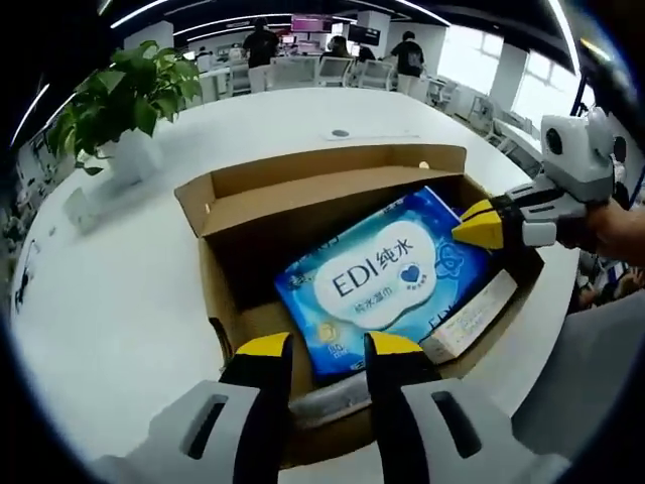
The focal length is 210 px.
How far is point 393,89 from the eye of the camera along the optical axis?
2845 mm

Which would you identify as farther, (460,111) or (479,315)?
(460,111)

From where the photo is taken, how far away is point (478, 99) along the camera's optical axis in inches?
121.67

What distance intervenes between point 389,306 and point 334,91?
0.934 metres

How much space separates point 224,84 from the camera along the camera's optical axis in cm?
212.7

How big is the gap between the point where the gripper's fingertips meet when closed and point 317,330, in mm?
35

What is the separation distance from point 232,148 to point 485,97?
5287 mm

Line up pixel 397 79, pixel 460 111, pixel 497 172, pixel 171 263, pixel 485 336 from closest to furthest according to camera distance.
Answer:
pixel 485 336
pixel 171 263
pixel 497 172
pixel 397 79
pixel 460 111

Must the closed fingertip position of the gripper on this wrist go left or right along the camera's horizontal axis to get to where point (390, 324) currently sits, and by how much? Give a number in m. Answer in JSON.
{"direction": "right", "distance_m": 0.049}

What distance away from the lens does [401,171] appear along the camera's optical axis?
0.262 metres

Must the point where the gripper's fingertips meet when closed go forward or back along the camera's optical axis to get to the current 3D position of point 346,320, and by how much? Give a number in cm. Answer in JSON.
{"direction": "forward", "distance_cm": 3.0}

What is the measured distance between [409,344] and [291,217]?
0.118 meters

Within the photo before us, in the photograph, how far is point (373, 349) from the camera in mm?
90

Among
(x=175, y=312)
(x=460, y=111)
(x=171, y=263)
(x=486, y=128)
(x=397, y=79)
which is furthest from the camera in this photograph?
(x=460, y=111)

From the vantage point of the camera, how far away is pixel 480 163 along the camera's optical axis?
464 mm

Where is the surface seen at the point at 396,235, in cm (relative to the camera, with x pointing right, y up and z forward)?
(5.8, 0.5, 18.0)

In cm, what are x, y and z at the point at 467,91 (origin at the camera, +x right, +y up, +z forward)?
(312.9, 341.5, 320.3)

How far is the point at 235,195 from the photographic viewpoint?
0.838 feet

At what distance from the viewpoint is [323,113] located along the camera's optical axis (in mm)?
544

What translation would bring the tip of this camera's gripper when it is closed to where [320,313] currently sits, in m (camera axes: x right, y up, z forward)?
(-0.005, -0.005, 0.035)

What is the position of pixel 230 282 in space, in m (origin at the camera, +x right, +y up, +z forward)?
(-0.088, -0.037, 0.171)

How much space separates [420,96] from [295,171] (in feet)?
13.231

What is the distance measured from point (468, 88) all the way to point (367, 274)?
18.205 ft

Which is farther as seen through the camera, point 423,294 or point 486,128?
point 486,128

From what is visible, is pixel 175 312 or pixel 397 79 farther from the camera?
pixel 397 79

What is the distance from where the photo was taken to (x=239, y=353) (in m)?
0.075

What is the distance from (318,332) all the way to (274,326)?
0.167 ft
